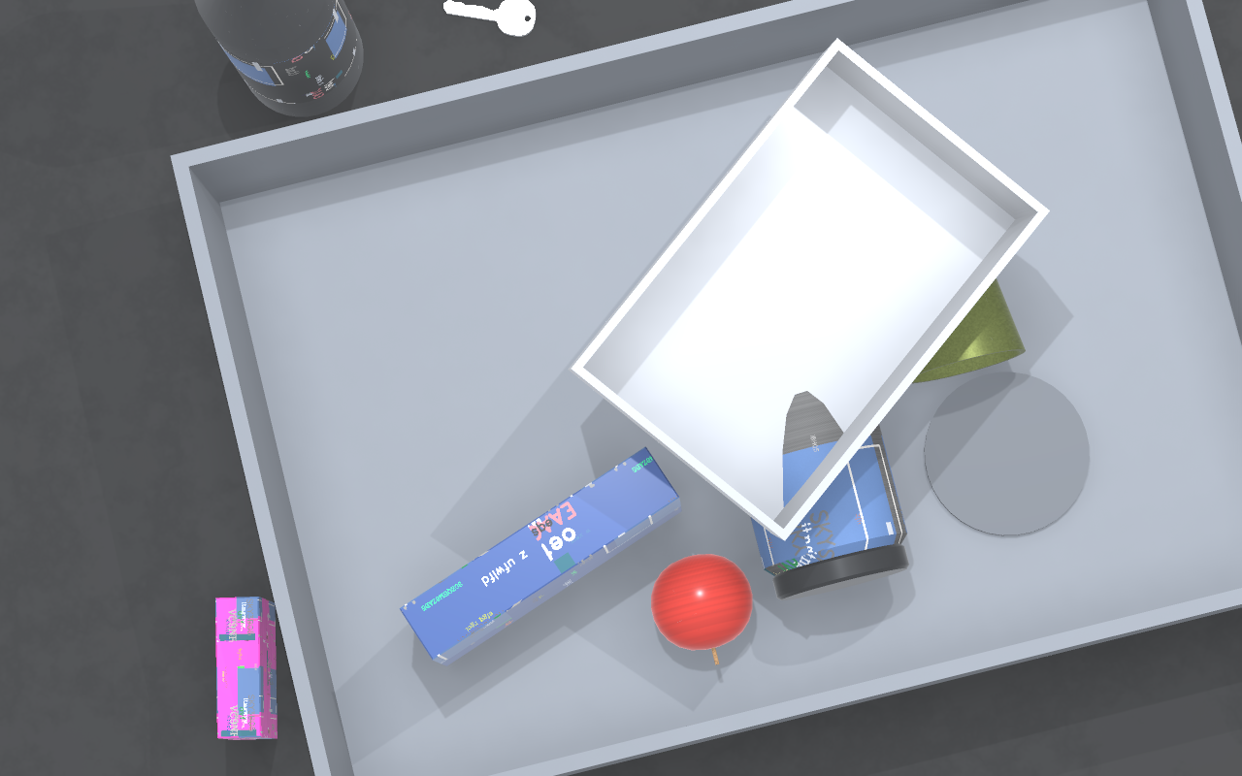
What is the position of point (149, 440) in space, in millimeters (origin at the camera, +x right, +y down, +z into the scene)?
(-288, 32, 1996)

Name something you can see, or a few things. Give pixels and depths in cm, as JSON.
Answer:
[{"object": "key", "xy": [503, 16], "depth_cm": 201.8}, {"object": "box", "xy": [245, 668], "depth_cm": 190.7}]

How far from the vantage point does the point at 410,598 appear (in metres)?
1.976

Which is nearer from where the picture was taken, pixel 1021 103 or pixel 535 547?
pixel 535 547

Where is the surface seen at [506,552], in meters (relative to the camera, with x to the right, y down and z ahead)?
(-0.066, 0.095, 1.880)

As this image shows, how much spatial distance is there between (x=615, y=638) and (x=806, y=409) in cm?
19.2

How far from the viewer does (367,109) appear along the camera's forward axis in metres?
1.894

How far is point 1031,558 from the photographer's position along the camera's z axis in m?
1.967

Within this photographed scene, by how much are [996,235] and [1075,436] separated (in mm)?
148

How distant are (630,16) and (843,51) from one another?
238 millimetres

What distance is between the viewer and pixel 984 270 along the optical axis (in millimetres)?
1852

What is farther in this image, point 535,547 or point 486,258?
point 486,258

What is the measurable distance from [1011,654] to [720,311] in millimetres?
258

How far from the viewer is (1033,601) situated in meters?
1.964

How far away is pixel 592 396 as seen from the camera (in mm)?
1987

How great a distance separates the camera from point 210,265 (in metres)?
1.886

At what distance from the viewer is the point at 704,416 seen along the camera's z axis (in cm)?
189.4
